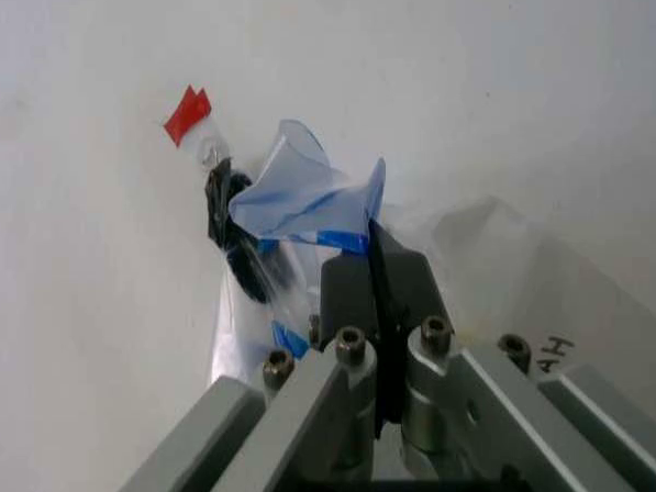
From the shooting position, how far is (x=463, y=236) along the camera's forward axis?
13.45 inches

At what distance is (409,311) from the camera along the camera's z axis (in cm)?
10.0

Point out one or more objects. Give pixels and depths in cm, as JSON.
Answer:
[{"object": "bag", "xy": [306, 190], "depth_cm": 16.0}]

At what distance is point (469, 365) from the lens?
0.251ft

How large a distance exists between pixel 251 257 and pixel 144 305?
178 millimetres

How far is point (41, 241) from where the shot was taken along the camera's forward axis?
478mm

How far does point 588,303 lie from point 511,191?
4.07 inches

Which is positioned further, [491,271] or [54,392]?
[54,392]

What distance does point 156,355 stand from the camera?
45.4 centimetres

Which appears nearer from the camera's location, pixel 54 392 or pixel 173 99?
pixel 173 99

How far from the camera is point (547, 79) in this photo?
12.14 inches

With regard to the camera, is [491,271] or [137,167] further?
[137,167]

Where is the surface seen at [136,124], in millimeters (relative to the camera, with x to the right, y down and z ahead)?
(-225, -107, 419)

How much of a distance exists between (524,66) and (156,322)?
453 mm

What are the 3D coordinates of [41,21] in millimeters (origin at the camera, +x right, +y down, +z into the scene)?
(-352, -207, 435)

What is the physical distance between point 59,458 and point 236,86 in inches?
19.17

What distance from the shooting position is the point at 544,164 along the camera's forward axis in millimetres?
317

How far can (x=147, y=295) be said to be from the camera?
1.462ft
